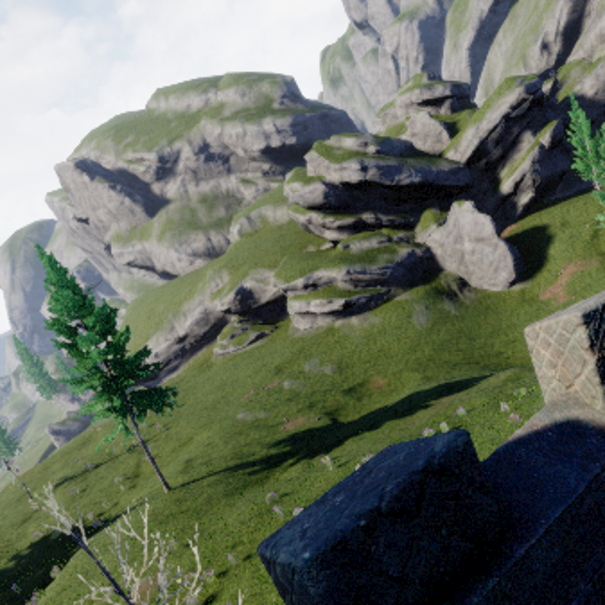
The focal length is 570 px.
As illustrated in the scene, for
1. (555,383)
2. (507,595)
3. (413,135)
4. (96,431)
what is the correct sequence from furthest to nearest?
(413,135) > (96,431) > (555,383) > (507,595)

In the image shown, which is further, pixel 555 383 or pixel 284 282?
pixel 284 282

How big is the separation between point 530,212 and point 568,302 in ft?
58.3

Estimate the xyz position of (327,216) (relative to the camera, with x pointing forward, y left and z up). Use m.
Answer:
(58.87, -2.83, 8.79)

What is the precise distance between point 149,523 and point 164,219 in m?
56.7

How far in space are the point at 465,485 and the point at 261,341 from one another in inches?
2161

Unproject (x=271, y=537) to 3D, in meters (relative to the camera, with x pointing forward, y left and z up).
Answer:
(4.23, 0.20, -1.72)

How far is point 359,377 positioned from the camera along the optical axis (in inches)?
1738

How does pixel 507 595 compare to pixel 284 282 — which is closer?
pixel 507 595

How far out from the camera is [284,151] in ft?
259

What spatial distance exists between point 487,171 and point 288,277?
78.5ft

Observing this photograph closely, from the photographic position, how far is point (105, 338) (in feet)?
109

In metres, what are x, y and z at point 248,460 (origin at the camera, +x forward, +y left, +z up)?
(35.94, 3.13, -9.74)

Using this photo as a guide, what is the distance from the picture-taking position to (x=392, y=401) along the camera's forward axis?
127 ft

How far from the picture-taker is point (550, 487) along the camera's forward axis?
4097mm

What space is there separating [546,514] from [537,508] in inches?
3.6

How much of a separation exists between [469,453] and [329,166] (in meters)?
54.9

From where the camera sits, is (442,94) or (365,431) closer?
(365,431)

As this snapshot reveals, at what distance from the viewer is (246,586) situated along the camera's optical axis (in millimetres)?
22019

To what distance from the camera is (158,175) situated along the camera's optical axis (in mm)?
83202

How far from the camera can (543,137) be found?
2182 inches

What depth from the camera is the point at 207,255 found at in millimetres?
77971

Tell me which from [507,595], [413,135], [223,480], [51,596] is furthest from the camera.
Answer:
[413,135]
